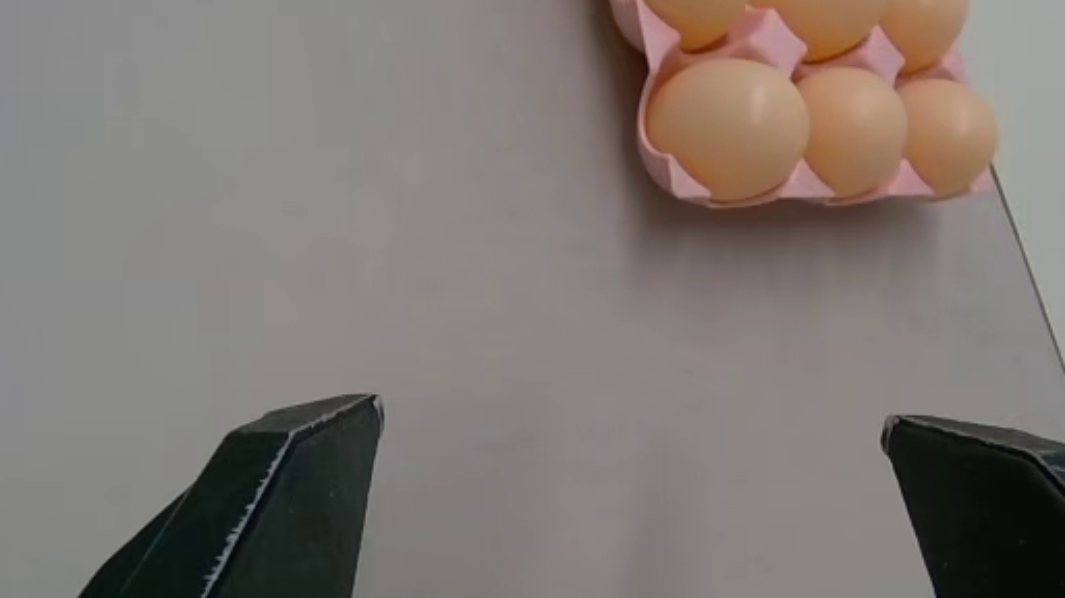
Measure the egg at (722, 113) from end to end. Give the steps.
Actual size ~ 4.3 cm
Endpoints: (677, 73), (790, 173)
Size in the image = sqrt((790 - 677)**2 + (173 - 73)**2) = 151 px
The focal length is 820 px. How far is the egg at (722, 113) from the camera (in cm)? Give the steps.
Distance = focal length * actual size / size in the image = 820 * 4.3 / 151 = 23.4 cm
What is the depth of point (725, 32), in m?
0.249
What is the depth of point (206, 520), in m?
0.064
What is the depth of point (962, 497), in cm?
8.5
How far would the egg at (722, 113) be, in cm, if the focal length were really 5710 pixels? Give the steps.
Distance = focal length * actual size / size in the image = 5710 * 4.3 / 151 = 162.6 cm
